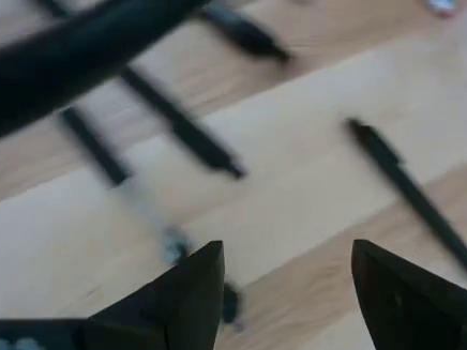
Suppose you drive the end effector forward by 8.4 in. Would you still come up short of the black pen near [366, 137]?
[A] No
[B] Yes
A
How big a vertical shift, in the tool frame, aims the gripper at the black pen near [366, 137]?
Up: 0.8 in.
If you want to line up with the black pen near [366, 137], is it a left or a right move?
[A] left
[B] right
B
